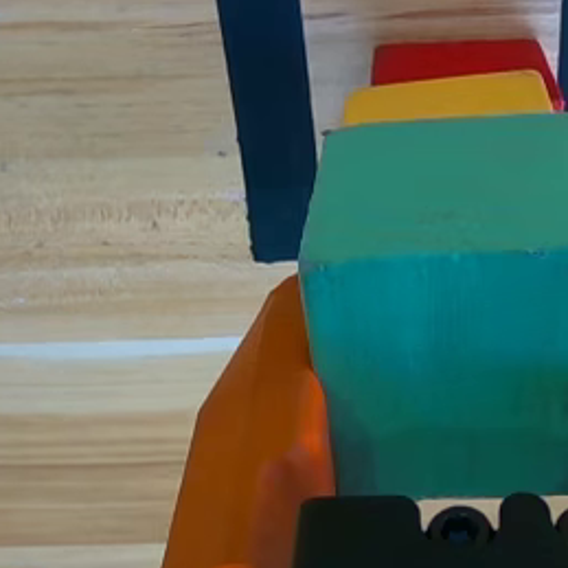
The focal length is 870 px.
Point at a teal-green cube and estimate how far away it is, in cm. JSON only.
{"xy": [474, 257], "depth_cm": 10.4}
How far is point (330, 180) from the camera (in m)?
0.120
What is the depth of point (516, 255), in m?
0.104
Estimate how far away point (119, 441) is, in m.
0.280
